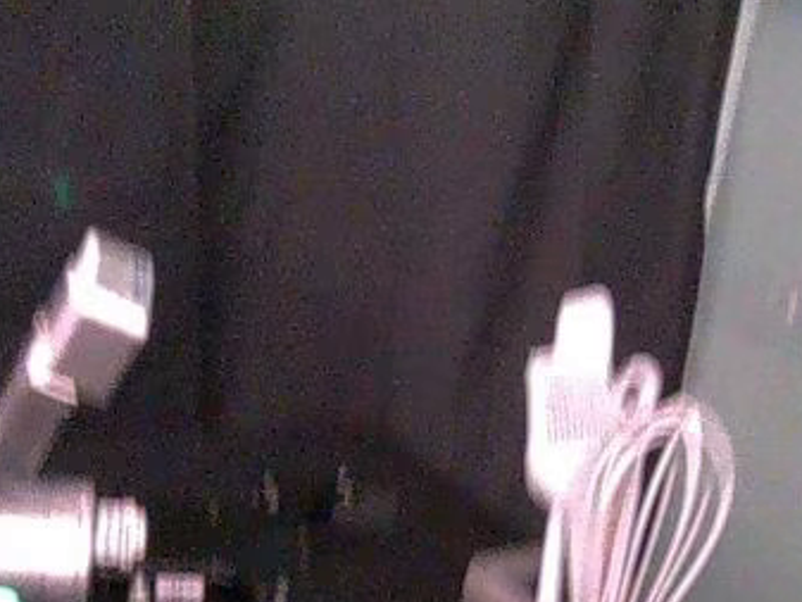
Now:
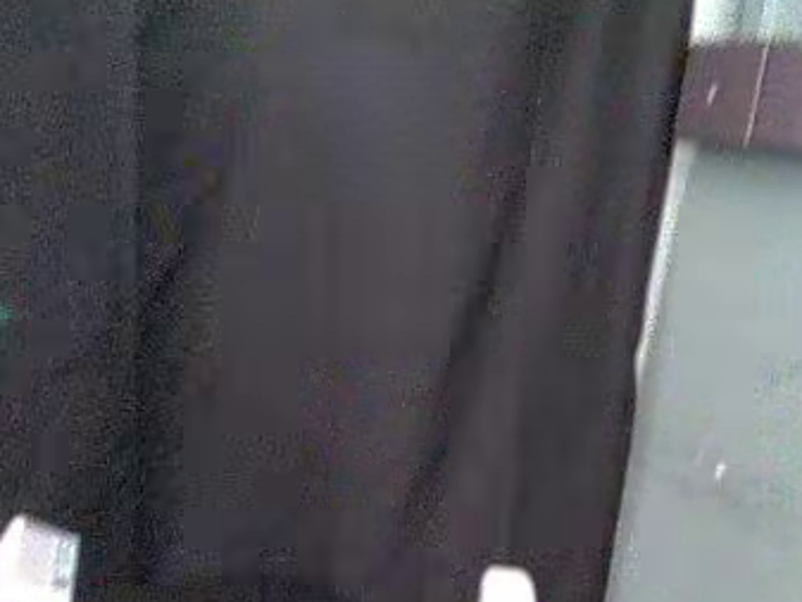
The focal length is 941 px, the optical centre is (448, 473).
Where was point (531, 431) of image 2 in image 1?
[595, 279]
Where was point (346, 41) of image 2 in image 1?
out of view
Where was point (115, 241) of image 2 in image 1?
[172, 71]
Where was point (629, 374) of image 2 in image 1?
[697, 219]
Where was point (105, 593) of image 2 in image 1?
[168, 436]
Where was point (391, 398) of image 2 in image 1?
[452, 242]
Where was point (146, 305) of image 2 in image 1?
[205, 141]
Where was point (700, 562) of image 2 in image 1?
[770, 407]
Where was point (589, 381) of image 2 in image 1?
[655, 224]
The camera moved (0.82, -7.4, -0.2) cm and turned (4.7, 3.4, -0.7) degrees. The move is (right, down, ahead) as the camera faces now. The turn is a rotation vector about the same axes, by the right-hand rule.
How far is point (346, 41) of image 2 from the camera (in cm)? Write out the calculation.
Same point in image 1: out of view, so can't triangulate
Depth: about 76.8 cm
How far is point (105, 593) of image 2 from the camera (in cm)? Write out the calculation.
Same point in image 1: (168, 436)
Lens distortion: small
Corrected for the turn = (168, 436) rotated by (-4.7, -3.4, 0.7) degrees = (106, 509)
Shift in y = 509 - 593 = -84 px
Pixels from centre = 509 - 473 = 36 px
Depth = (focal length * move down - pixels from centre * move ahead) / shift = (941 * (-7.4) - 36 * (-0.2)) / (-84) = (-6963.4 - (-7.2)) / (-84) = -6956.2 / (-84) = 82.8 cm
